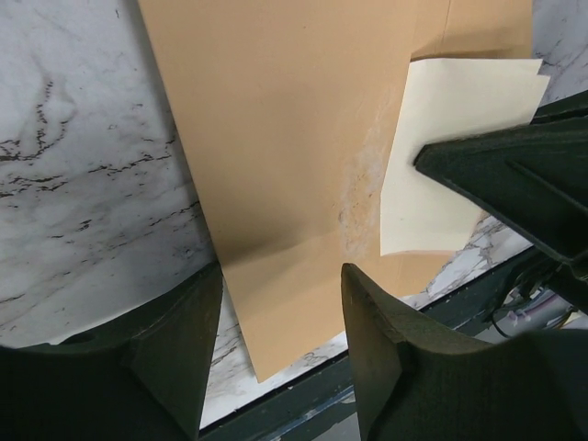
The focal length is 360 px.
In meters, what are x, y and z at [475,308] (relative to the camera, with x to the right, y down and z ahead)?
(0.186, 0.087, 0.373)

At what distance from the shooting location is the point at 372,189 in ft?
0.549

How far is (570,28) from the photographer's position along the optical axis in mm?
180

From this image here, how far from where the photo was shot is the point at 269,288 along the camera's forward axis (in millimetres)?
171

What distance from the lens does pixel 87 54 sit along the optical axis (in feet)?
0.286

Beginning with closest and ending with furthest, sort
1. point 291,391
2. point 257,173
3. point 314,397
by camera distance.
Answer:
point 257,173 → point 291,391 → point 314,397

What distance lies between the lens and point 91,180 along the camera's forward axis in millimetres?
105

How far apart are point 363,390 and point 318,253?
0.081m

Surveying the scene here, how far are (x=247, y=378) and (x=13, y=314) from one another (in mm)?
137

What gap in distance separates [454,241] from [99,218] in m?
0.177

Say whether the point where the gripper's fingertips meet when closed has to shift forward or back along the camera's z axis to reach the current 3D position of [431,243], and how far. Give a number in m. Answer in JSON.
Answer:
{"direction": "forward", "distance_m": 0.059}

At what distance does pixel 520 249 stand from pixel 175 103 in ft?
1.160

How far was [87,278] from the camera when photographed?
123 mm

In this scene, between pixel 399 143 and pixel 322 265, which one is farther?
pixel 322 265

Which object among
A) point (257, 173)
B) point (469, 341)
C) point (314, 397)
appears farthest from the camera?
point (314, 397)

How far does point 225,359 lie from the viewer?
0.195 meters

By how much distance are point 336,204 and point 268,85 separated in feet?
0.210

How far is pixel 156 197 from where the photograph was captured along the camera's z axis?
0.118 meters

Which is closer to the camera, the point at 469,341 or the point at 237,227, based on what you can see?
the point at 469,341

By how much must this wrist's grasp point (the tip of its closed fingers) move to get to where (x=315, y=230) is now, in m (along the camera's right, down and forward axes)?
(0.015, -0.016, 0.013)

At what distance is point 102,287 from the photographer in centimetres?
12.8

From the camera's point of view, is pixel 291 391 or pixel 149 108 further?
pixel 291 391

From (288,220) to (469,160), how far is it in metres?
0.083

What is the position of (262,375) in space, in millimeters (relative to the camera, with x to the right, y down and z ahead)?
(-21, 92, 220)

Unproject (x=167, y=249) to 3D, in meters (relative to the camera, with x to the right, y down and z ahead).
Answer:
(-0.048, 0.009, 0.133)

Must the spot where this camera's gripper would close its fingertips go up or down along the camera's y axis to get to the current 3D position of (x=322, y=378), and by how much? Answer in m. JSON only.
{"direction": "down", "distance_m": 0.101}

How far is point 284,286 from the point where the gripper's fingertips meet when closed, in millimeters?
28
